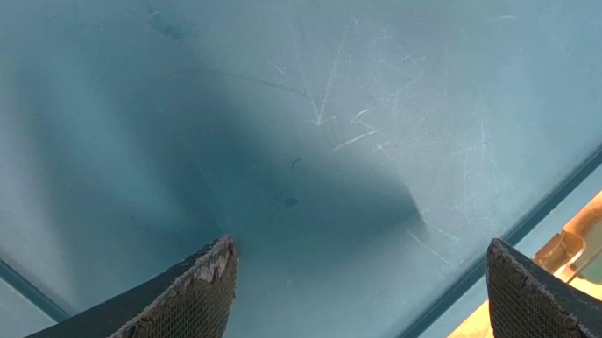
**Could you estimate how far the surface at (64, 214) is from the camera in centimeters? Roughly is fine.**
14 cm

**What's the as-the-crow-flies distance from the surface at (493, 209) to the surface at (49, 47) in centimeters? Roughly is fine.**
13 cm

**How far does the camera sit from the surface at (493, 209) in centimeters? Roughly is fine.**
17 cm

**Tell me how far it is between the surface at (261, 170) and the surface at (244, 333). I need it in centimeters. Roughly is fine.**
5 cm

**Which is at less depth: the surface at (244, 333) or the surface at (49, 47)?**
the surface at (49, 47)

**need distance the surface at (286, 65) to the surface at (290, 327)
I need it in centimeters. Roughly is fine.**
7 cm

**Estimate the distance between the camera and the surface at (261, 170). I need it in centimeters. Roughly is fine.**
15 cm

